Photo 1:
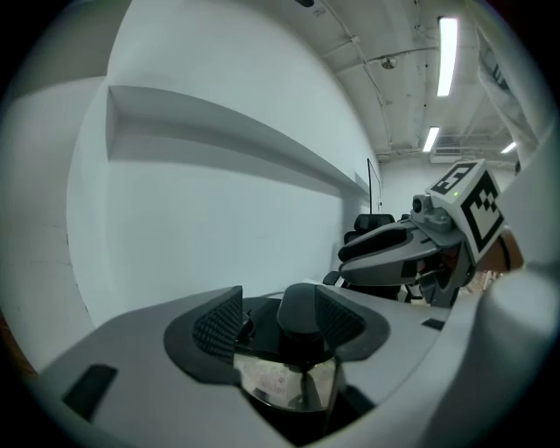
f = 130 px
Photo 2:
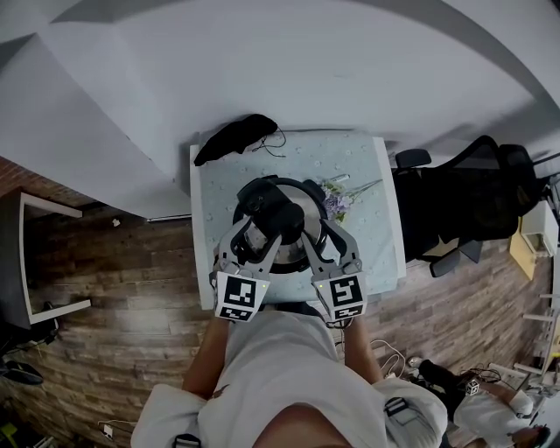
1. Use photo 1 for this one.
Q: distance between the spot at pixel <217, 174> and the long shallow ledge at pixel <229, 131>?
17.6 cm
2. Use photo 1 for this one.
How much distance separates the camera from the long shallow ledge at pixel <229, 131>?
44.3 cm
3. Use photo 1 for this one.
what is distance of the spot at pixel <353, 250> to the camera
16.8 cm
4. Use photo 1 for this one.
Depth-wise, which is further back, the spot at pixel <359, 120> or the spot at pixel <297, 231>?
the spot at pixel <359, 120>
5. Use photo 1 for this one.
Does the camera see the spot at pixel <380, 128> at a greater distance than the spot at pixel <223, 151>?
yes
